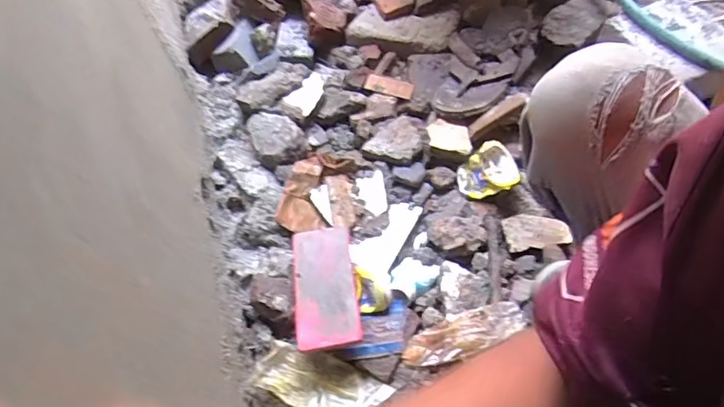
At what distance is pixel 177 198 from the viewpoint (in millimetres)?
602

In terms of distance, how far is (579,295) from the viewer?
1.080ft

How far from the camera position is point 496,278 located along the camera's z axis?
2.546 ft

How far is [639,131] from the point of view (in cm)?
37.6

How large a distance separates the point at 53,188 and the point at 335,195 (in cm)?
52.7

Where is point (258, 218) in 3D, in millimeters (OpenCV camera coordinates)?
(-164, 23, 816)

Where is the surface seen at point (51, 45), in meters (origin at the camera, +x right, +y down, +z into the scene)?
(-0.251, -0.128, 0.415)

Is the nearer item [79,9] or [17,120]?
[17,120]

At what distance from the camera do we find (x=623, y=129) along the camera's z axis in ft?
1.26

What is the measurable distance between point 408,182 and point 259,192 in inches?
9.76

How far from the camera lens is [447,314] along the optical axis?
0.74 m

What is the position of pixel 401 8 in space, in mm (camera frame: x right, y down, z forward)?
(80, -394, 1039)

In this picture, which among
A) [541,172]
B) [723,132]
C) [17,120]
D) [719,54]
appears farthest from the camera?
[719,54]

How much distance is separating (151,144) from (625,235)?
1.578 feet

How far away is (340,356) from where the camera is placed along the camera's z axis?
708 mm

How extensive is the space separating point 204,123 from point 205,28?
219mm

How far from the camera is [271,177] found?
883 millimetres

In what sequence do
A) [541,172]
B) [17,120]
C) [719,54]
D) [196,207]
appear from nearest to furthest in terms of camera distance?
1. [17,120]
2. [541,172]
3. [196,207]
4. [719,54]

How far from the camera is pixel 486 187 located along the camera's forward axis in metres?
0.83

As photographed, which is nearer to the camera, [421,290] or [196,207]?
[196,207]

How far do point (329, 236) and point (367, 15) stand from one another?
528mm

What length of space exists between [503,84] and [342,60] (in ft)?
1.06

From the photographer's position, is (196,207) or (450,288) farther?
(450,288)
